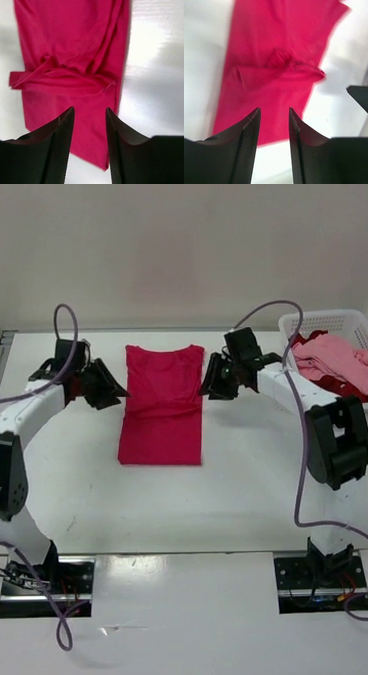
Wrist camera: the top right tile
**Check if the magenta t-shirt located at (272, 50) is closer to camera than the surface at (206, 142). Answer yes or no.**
no

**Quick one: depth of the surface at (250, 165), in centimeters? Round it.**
10cm

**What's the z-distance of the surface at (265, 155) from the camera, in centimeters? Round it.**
35cm

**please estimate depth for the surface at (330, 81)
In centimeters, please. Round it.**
40cm

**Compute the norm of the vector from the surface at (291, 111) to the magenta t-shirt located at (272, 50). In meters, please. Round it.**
0.14m

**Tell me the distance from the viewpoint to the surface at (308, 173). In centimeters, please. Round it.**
6cm

